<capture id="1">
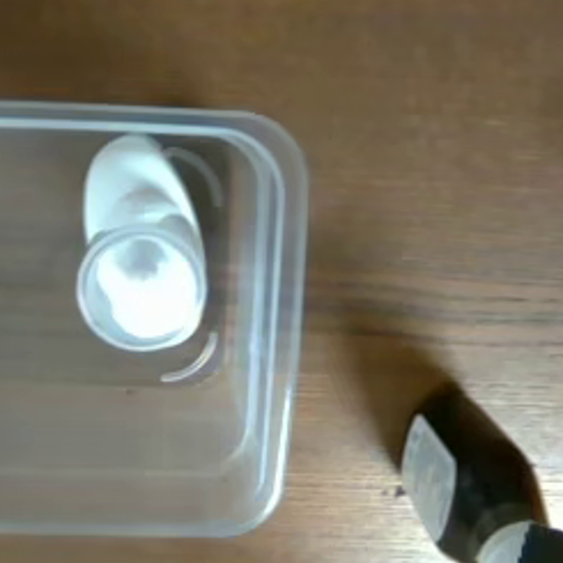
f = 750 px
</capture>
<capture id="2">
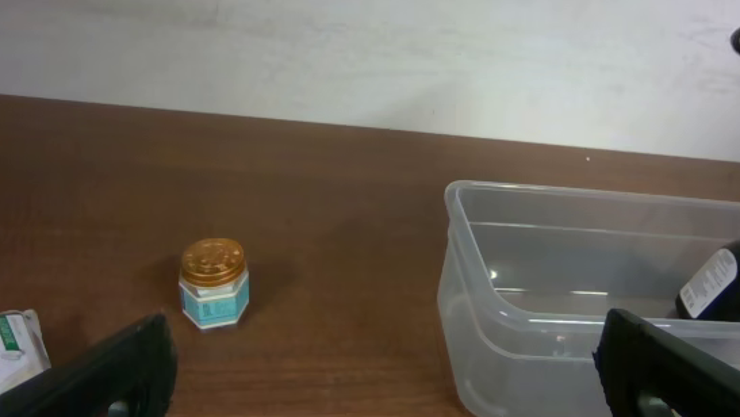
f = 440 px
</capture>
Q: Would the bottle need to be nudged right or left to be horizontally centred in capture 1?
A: Right
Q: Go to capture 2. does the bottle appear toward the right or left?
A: Right
